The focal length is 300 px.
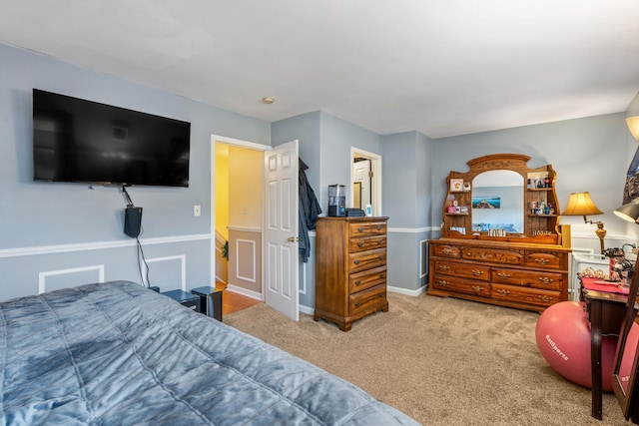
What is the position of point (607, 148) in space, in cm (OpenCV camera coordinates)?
(339, -76, 354)

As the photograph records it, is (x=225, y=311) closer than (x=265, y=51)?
No

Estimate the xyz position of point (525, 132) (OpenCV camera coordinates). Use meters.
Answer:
(2.76, -1.08, 4.02)

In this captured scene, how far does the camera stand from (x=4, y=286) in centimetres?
207

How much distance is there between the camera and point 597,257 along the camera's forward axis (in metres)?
3.40

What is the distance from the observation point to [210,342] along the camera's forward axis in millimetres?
1091

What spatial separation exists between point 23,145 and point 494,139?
5081 mm

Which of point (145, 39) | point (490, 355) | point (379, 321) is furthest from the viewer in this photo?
point (379, 321)

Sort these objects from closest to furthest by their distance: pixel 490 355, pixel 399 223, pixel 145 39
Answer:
pixel 145 39 < pixel 490 355 < pixel 399 223

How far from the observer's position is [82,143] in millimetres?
2287

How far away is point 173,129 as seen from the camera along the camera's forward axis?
2.79 meters

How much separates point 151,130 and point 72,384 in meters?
2.31

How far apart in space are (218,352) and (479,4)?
2.15 m

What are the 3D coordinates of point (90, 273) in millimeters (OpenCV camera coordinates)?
(-1858, 494, 2438)

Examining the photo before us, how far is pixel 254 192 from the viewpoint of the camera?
418 centimetres

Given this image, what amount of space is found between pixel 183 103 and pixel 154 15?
4.28 ft

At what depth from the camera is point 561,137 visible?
379 cm

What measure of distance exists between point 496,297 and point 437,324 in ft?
3.76

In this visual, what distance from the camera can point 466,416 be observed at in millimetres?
1807

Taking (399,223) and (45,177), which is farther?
(399,223)

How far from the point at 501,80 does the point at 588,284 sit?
175 cm

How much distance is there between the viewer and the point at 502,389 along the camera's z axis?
6.81 ft

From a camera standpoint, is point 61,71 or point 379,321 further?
point 379,321
